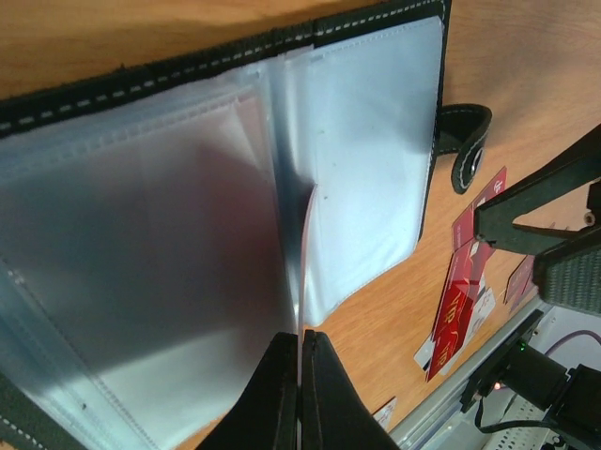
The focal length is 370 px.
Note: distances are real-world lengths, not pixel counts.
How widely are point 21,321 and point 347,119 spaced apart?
9.0 centimetres

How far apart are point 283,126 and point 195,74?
25 millimetres

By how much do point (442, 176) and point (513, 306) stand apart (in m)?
0.328

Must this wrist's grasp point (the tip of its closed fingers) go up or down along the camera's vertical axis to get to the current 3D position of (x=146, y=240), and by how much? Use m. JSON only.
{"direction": "up", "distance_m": 0.030}

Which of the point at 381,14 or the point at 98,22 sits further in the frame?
the point at 381,14

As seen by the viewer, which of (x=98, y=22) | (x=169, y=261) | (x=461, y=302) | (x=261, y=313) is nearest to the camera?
(x=98, y=22)

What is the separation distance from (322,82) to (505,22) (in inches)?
4.21

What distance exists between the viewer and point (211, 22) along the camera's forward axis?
0.076 m

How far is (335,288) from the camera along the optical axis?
13.6 centimetres

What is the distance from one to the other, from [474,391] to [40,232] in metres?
0.489

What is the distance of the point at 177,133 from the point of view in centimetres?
7.6

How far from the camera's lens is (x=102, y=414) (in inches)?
3.68

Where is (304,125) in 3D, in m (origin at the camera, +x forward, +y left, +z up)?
(0.096, -0.002, 0.025)

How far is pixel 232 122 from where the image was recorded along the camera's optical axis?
83 millimetres

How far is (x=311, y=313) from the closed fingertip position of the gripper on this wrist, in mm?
37

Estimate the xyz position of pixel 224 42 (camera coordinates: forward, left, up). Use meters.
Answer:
(0.079, 0.016, 0.039)

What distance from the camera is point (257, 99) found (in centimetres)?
8.5

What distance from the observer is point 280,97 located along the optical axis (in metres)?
0.088

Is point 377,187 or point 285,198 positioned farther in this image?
point 377,187

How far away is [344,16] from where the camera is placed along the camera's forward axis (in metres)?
0.094

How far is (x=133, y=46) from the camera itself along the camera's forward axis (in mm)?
69

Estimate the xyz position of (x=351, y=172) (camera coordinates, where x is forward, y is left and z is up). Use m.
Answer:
(0.114, -0.017, 0.015)

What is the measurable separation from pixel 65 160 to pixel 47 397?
0.183ft

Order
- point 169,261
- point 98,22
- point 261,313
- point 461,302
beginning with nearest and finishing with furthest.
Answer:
point 98,22 < point 169,261 < point 261,313 < point 461,302

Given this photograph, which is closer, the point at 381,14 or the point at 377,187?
the point at 381,14

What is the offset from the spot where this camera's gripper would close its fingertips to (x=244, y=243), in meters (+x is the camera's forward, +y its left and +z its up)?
(0.005, 0.015, 0.028)

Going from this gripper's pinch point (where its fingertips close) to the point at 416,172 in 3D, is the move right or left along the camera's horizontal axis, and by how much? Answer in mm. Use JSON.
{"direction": "right", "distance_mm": 43}
